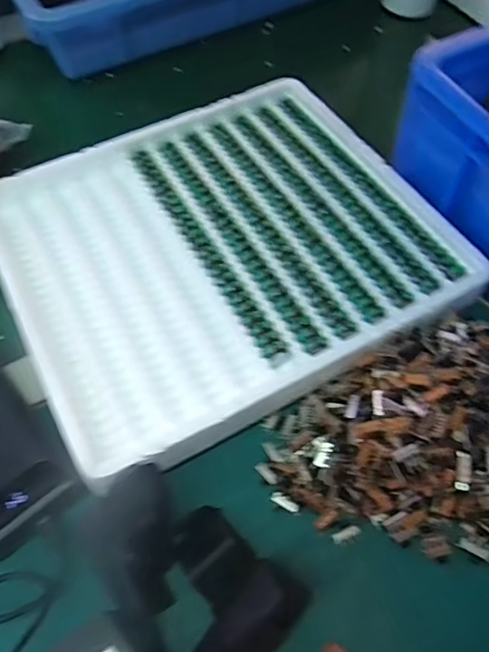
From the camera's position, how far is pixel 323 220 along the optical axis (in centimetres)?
42.5

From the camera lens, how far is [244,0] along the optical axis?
580 millimetres

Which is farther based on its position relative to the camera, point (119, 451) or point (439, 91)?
point (439, 91)

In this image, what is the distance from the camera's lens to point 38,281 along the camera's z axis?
0.408 m

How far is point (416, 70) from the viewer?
38.4 cm

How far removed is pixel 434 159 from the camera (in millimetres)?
408

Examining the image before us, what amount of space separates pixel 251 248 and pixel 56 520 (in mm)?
234

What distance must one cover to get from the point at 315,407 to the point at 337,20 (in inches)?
20.03

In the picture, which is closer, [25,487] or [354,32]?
[25,487]

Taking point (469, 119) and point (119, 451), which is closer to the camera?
point (119, 451)

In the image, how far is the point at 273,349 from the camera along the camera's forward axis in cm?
35.9

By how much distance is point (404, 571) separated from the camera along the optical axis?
0.320 m

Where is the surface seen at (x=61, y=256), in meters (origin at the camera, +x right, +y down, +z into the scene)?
(-0.147, -0.055, 0.422)

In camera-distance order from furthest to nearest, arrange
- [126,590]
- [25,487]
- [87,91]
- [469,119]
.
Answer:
[87,91] > [469,119] > [25,487] > [126,590]

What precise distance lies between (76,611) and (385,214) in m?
0.353

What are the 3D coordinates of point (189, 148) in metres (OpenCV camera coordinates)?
(-0.050, -0.160, 0.478)

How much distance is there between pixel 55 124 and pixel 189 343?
331 millimetres

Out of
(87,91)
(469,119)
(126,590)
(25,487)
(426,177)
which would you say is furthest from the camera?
(87,91)

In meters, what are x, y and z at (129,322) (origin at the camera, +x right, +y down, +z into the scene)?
(-0.085, -0.002, 0.387)

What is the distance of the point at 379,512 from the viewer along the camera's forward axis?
328mm

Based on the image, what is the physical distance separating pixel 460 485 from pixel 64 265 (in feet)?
1.070

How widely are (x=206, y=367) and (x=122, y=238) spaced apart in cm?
14.1

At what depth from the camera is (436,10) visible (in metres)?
0.651
